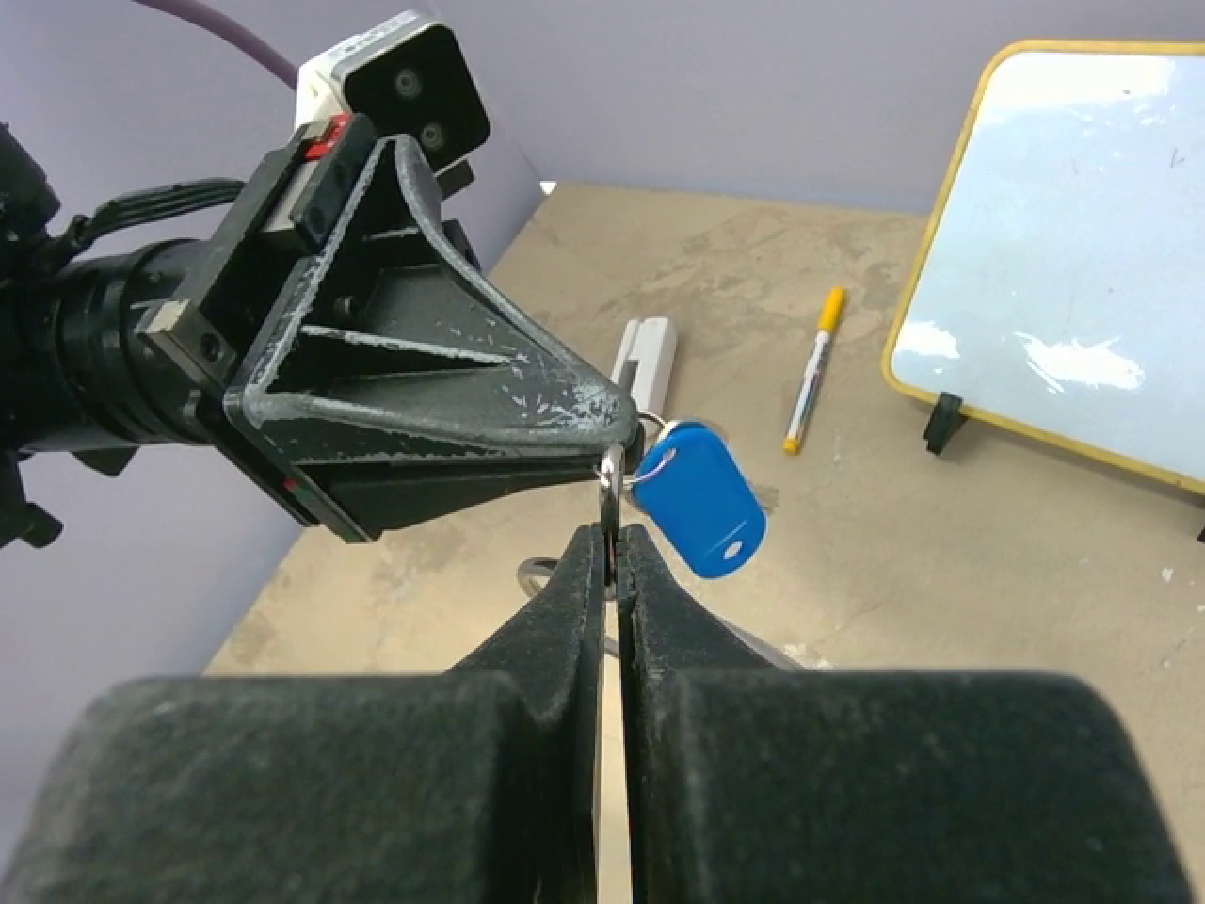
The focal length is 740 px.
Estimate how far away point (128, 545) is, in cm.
59.8
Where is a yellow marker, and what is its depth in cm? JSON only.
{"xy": [831, 315], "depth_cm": 55.0}
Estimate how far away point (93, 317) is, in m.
0.19
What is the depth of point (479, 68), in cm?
72.7
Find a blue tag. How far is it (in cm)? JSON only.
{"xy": [701, 500], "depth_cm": 15.9}
